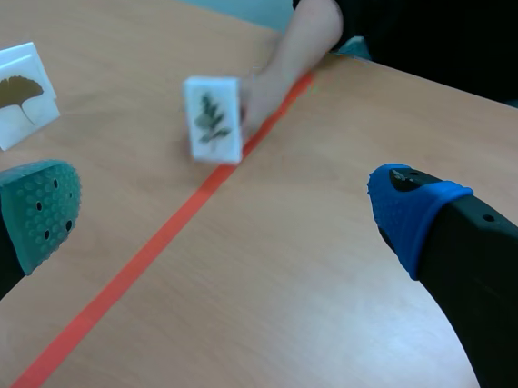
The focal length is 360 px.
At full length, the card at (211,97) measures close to 9.6 centimeters.
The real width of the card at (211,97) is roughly 5.8 centimeters.
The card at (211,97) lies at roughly 37.2 centimeters from the camera.
